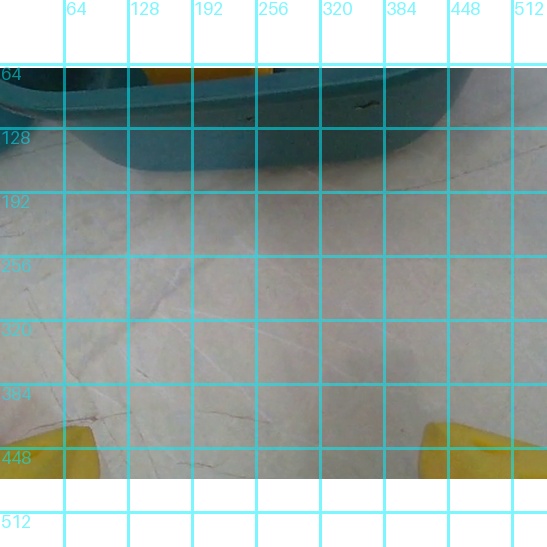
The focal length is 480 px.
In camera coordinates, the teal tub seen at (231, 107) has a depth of eleven centimetres.
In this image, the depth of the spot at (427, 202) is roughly sixteen centimetres.
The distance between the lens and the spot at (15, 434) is seventeen centimetres.
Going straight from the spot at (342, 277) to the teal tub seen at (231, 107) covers seven centimetres.
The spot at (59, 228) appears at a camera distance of nineteen centimetres.
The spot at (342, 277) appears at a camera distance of sixteen centimetres.
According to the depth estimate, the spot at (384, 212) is sixteen centimetres from the camera.
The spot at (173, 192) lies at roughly eighteen centimetres from the camera.
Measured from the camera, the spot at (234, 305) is sixteen centimetres away.
